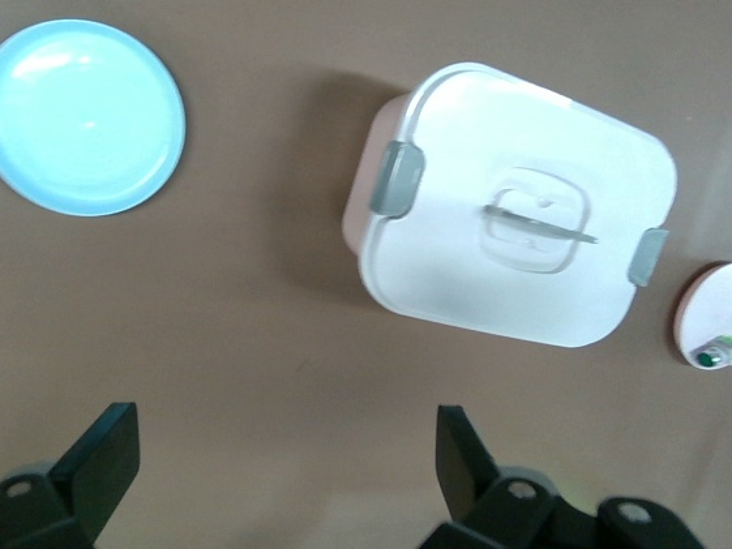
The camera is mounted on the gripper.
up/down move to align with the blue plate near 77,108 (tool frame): 6.4 inches up
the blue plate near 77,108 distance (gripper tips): 17.3 inches
